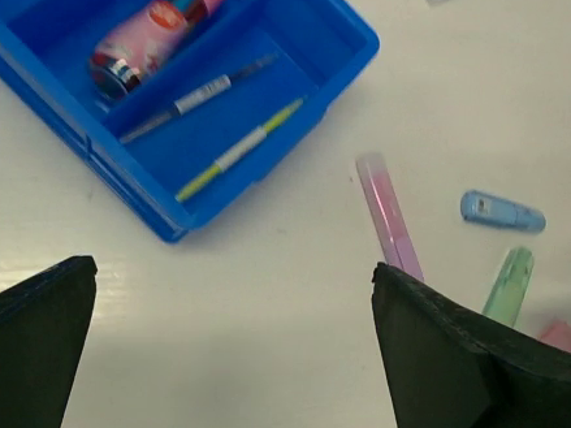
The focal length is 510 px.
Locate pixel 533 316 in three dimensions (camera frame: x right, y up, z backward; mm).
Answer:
(216, -90, -459)

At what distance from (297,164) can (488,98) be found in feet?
0.701

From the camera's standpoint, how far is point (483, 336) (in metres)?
0.091

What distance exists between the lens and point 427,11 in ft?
1.624

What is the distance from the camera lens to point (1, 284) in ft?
1.047

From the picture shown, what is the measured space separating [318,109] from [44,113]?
0.603ft

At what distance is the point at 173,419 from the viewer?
0.338 m

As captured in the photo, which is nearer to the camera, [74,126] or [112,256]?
[74,126]

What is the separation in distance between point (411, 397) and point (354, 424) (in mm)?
294

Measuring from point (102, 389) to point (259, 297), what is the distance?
0.125 metres

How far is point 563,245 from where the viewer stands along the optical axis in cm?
48.8

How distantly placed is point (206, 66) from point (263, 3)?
65 millimetres

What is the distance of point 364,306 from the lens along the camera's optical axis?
405 millimetres

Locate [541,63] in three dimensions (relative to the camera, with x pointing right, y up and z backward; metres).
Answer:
(0.258, 0.153, -0.531)

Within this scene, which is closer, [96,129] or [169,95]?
[96,129]

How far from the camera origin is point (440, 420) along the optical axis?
0.096 meters

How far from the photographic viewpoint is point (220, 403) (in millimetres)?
351

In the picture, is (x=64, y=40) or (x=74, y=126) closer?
(x=74, y=126)

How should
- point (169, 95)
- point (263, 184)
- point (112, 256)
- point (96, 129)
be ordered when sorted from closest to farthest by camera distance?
point (96, 129)
point (112, 256)
point (169, 95)
point (263, 184)

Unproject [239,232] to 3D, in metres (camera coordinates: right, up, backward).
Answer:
(-0.035, -0.014, -0.383)

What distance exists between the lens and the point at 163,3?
350 mm

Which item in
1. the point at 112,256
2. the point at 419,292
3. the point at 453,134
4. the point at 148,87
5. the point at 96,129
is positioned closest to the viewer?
the point at 419,292

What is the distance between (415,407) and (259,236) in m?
0.283
